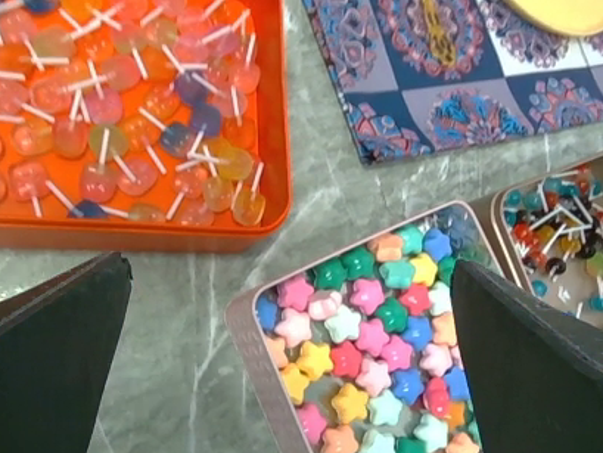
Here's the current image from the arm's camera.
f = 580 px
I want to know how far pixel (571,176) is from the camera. The camera is 491mm from pixel (571,176).
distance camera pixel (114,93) I'd estimate 348mm.
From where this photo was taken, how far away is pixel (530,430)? 97mm, roughly.
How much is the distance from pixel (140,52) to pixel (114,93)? That's roughly 34mm.
